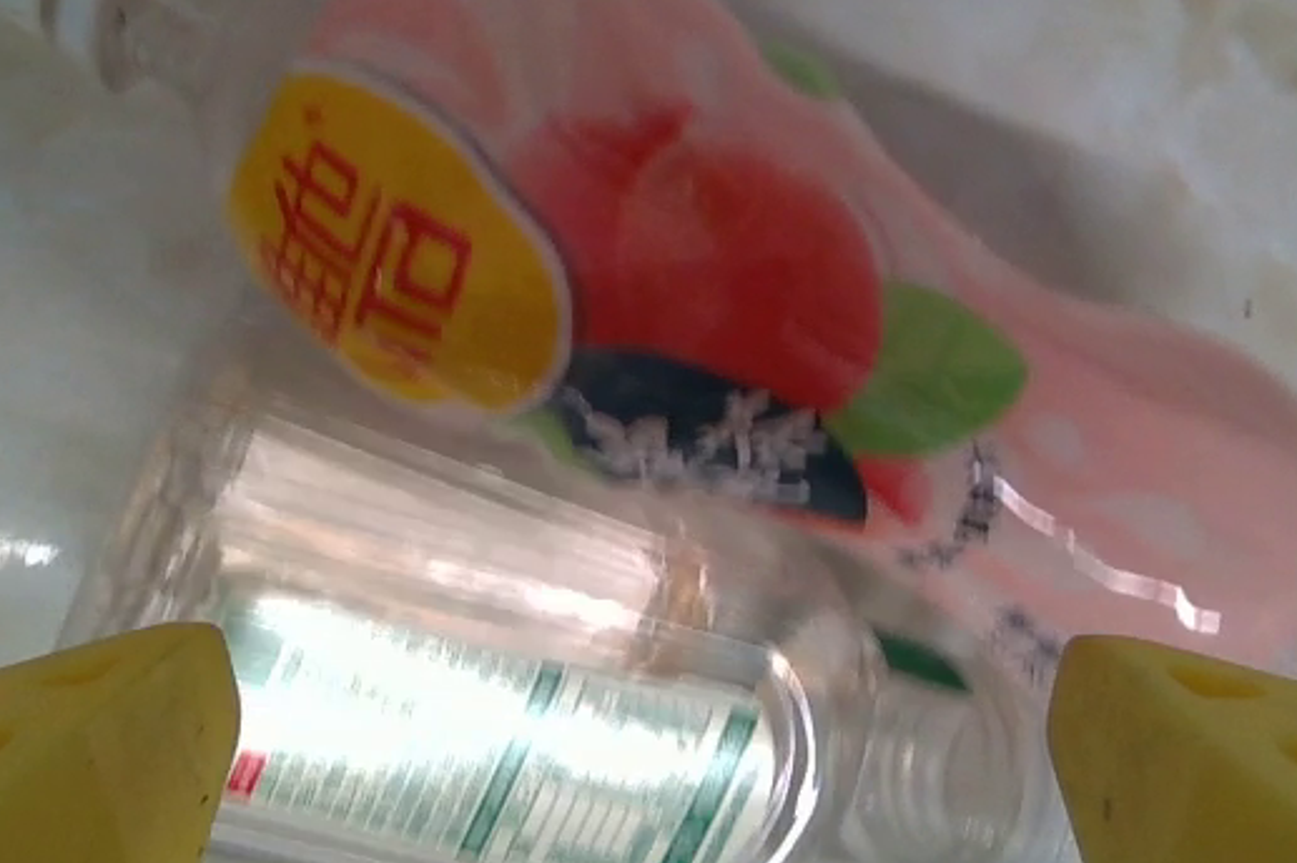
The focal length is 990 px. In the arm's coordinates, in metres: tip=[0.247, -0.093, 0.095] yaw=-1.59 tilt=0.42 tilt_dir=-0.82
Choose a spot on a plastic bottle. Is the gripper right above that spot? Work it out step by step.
Plastic bottle: pixel (588, 222)
Going straight down, the gripper lands at: (555, 533)
Offset right in the picture ≈ -0.001 m
Offset up in the picture ≈ 0.042 m
Picture right, in the arm's axes = (cos(yaw), sin(yaw)) = (cos(-1.59), sin(-1.59)) = (-0.019, -1.000)
Picture up, in the arm's axes = (-sin(yaw), cos(yaw)) = (1.000, -0.019)
Move = offset right × picture right + offset up × picture up = -0.001 × (-0.019, -1.000) + 0.042 × (1.000, -0.019) = (0.042, 0.000) m
Target = tip + move = (0.247, -0.093) + (0.042, 0.000) = (0.289, -0.093) m
Distance to move = √(0.042² + 0.000²) = 0.042 m
Lined up (within 0.02 m)? 0.042 ≥ 0.02, so no
